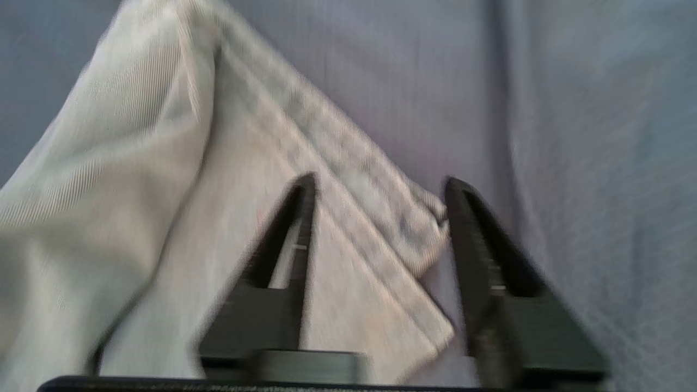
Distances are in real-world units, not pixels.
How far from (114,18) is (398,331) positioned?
12.05 inches

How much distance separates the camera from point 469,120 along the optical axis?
0.645ft

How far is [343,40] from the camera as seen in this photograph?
21.9 centimetres

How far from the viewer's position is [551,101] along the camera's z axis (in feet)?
0.606

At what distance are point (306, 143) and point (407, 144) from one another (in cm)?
6.2

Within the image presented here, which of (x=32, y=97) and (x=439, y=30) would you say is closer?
(x=439, y=30)

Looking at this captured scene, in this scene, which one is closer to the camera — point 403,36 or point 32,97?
point 403,36

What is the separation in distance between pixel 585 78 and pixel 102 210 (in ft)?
0.962

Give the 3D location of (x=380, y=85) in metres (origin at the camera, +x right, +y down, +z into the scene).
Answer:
(0.018, -0.067, 0.211)

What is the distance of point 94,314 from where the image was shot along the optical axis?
234 mm

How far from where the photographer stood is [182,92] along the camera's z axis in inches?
8.78

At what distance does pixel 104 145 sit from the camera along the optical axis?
0.737 feet

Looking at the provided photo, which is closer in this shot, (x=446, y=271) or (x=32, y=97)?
(x=446, y=271)

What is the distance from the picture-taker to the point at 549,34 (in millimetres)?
187

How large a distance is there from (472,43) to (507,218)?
0.100 m

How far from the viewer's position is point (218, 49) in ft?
0.779

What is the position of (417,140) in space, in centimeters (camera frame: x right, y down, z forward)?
(3.9, -3.3, 20.4)

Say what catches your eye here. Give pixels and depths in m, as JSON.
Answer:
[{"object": "shorts", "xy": [164, 190], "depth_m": 0.235}]
